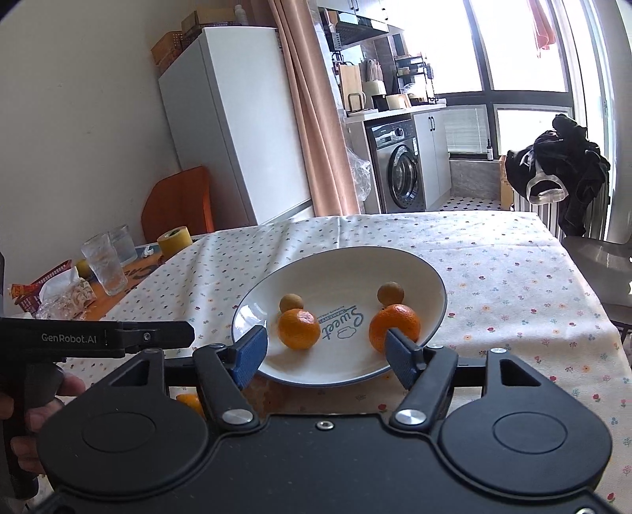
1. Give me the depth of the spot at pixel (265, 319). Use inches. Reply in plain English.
The z-distance from the camera to the spot at pixel (265, 319) is 12.3 inches.
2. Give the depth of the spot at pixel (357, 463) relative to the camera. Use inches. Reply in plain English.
In this image, the depth of the spot at pixel (357, 463) is roughly 1.7 inches.
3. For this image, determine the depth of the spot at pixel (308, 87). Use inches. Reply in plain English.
Relative to the camera, the spot at pixel (308, 87) sits at a depth of 46.3 inches.
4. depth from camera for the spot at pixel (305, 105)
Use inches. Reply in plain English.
From where the picture was taken, the spot at pixel (305, 105) is about 47.3 inches away.
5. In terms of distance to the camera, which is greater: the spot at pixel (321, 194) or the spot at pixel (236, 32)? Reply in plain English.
Looking at the spot at pixel (321, 194) and the spot at pixel (236, 32), the one further back is the spot at pixel (321, 194).
